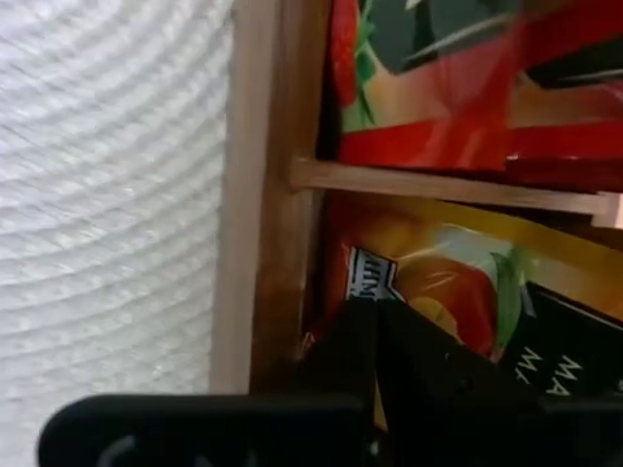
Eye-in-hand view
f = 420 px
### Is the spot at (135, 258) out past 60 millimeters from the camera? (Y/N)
Y

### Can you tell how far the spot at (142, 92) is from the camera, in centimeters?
Somewhere near 8.9 centimeters.

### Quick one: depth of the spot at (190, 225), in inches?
Its depth is about 3.9 inches.

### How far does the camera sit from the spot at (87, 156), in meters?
It's about 0.089 meters away.

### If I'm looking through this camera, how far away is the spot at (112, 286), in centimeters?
9.5 centimeters.

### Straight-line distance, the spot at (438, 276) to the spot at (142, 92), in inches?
Estimated: 2.9 inches.

